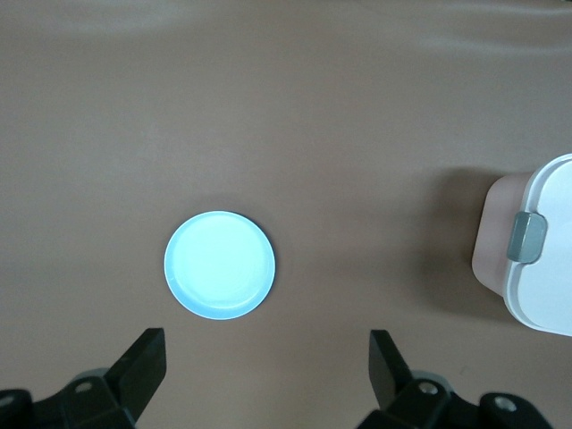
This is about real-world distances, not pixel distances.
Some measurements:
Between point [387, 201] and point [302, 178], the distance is 150 mm.
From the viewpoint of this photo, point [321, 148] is 581 mm away.
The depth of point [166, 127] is 576 mm.
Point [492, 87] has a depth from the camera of 572 mm.
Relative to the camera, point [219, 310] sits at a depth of 597 mm.
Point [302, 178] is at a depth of 586 mm.
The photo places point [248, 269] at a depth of 595 mm.
